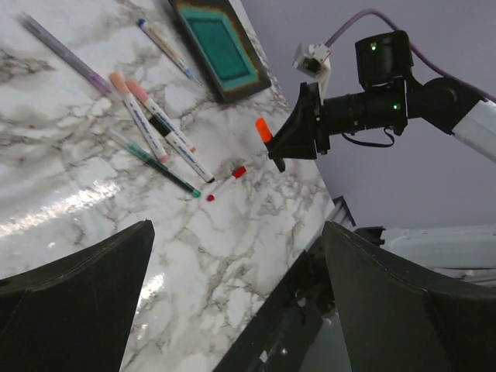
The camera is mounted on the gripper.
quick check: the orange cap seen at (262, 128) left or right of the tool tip right
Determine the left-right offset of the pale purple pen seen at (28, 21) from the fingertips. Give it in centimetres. 22 centimetres left
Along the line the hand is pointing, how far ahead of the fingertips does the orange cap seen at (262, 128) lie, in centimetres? 32 centimetres
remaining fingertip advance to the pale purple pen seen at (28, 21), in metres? 0.24 metres
